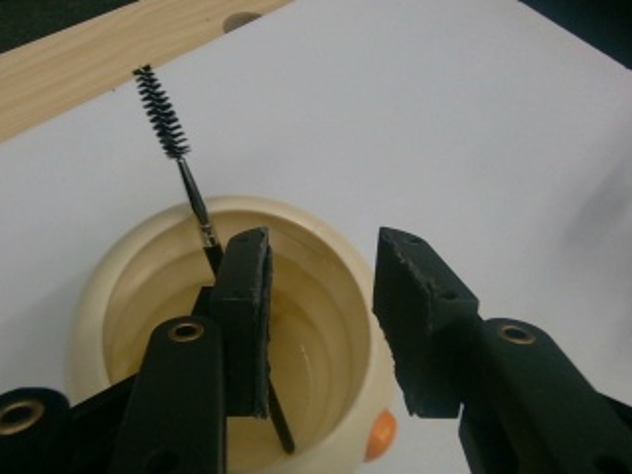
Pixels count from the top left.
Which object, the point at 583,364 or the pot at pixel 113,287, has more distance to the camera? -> point at 583,364
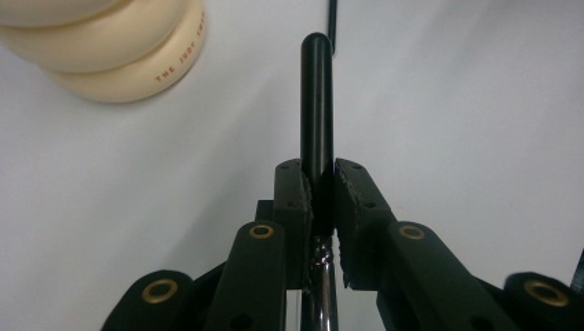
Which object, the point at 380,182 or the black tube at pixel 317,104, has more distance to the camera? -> point at 380,182
